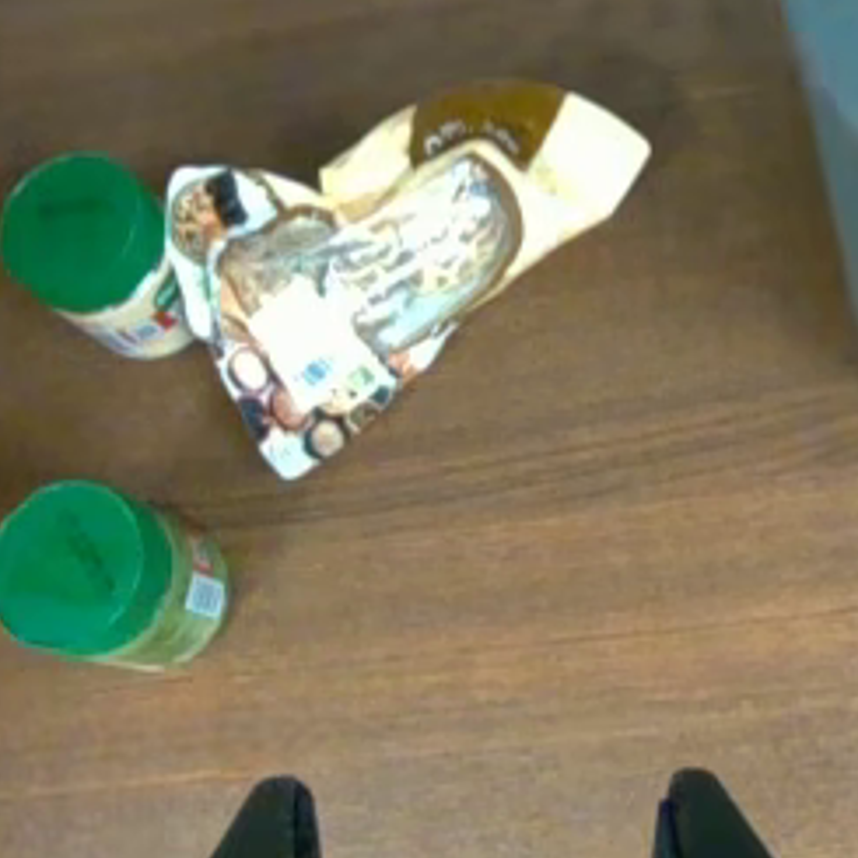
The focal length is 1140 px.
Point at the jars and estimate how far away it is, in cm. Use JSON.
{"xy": [85, 569], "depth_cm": 43.4}
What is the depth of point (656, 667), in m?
0.472
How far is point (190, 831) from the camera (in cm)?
48.4
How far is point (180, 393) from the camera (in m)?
0.543
